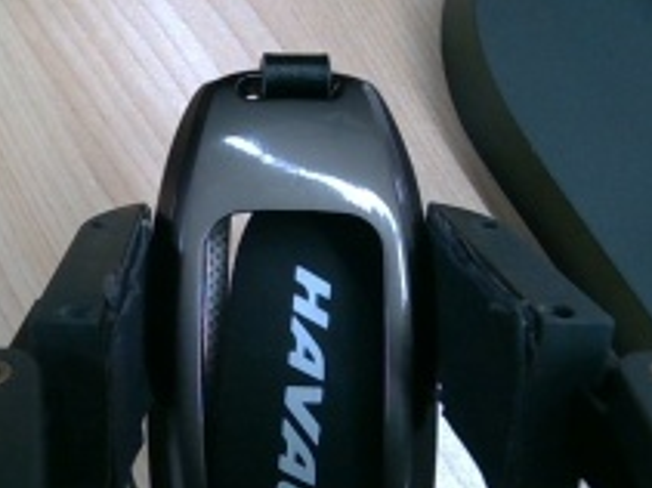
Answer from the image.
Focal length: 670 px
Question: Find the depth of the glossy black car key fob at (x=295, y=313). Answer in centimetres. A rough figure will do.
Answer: 9 centimetres

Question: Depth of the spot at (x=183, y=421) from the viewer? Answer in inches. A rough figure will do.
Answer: 3 inches

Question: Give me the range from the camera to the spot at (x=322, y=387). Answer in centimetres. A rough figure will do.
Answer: 9 centimetres

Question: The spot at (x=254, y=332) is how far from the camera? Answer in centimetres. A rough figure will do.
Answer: 9 centimetres

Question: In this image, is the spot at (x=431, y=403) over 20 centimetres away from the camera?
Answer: no

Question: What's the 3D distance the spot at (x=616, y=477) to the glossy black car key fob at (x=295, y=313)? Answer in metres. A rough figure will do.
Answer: 0.04 metres

